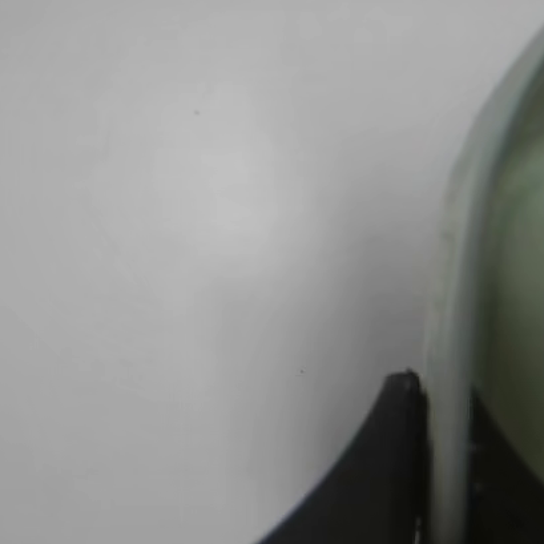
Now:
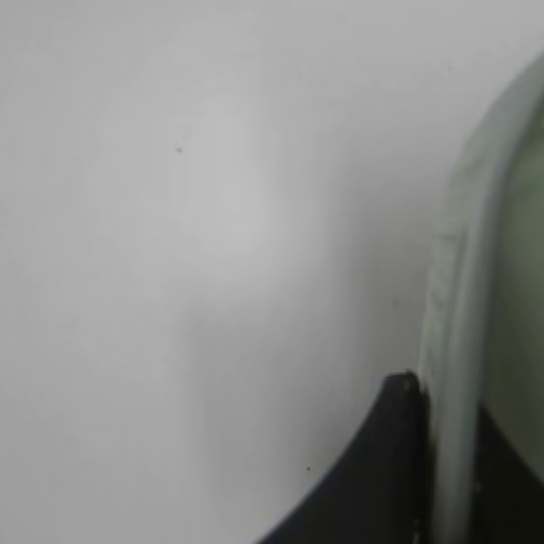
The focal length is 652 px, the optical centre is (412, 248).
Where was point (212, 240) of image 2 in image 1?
[199, 181]
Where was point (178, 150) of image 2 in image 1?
[171, 108]
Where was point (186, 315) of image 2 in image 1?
[179, 243]
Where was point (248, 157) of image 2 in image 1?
[228, 114]
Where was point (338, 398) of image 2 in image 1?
[305, 312]
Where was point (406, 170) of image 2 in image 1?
[358, 126]
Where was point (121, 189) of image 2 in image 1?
[125, 139]
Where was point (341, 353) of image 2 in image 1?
[307, 275]
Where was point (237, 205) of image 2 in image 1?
[219, 153]
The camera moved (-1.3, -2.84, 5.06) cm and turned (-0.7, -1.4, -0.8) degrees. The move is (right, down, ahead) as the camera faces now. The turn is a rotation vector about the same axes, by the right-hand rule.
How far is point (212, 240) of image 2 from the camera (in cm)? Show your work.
Same point in image 1: (199, 181)
Lens distortion: small
With the camera's turn undone = (199, 181) rotated by (0.7, 1.4, 0.8) degrees = (217, 171)
Parallax in y = 171 − 240 = -69 px
Pixels from centre = 171 − 248 = -77 px
Depth = (focal length × move down − pixels from centre × move ahead) / parallax = (652 × (-2.84) − (-77) × 5.06) / (-69) = (-1851.68 − (-389.62)) / (-69) = -1462.06 / (-69) = 21.2 cm
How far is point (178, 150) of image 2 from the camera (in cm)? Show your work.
Same point in image 1: (171, 108)
Lens distortion: small
With the camera's turn undone = (171, 108) rotated by (0.7, 1.4, 0.8) degrees = (190, 98)
Parallax in y = 98 − 150 = -52 px
Pixels from centre = 98 − 248 = -150 px
Depth = (focal length × move down − pixels from centre × move ahead) / parallax = (652 × (-2.84) − (-150) × 5.06) / (-52) = (-1851.68 − (-759)) / (-52) = -1092.68 / (-52) = 21.0 cm
